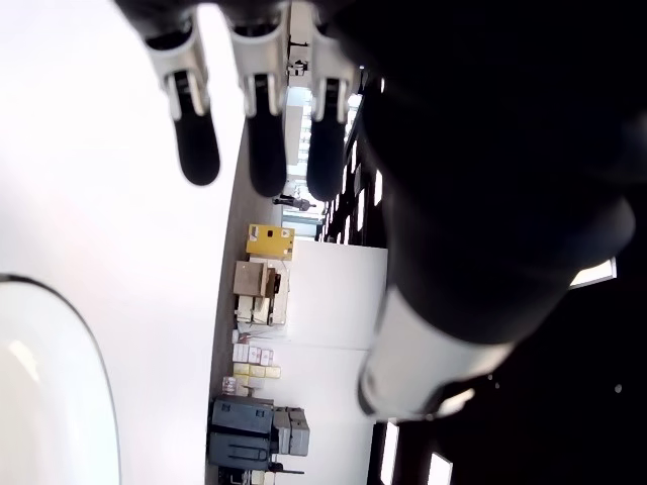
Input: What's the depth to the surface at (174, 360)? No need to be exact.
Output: 0.40 m.
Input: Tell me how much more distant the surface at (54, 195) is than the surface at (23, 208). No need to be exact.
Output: It's 0.02 m deeper.
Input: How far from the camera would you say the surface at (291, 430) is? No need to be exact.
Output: Approximately 3.28 m.
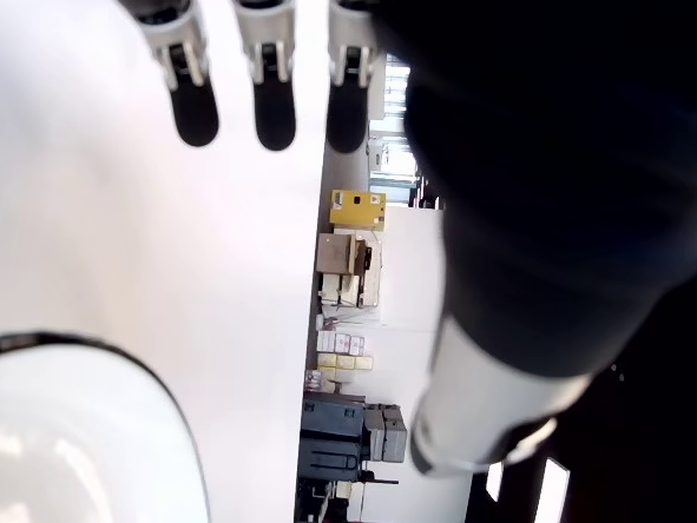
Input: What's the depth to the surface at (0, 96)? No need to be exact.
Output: 0.07 m.
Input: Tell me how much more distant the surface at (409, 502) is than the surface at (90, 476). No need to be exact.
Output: It's 3.67 m deeper.
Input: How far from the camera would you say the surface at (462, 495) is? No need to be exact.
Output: Approximately 3.85 m.
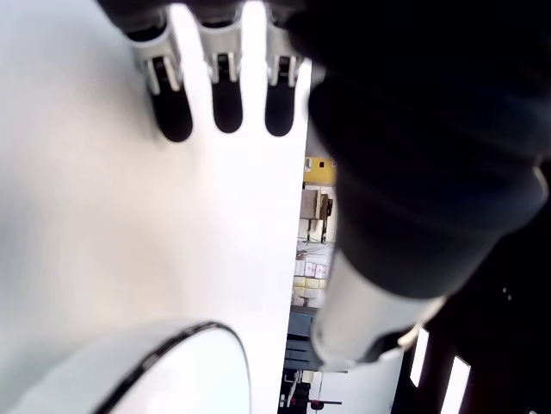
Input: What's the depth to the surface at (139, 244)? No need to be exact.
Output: 0.11 m.
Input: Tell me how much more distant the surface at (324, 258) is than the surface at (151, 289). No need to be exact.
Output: It's 3.63 m deeper.
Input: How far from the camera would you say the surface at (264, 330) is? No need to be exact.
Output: Approximately 0.36 m.
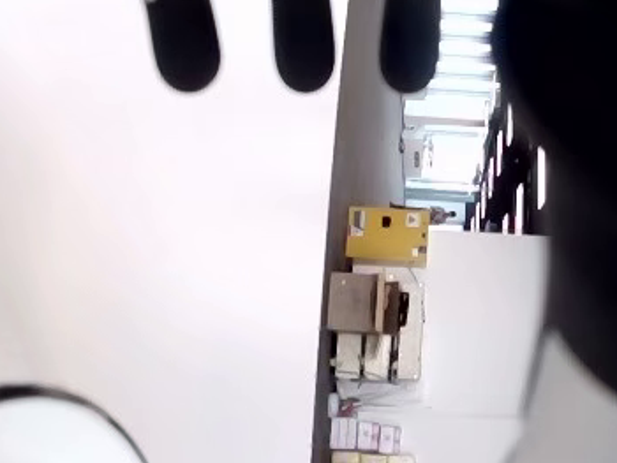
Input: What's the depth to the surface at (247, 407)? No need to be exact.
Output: 0.38 m.
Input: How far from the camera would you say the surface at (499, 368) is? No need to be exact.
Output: Approximately 3.81 m.
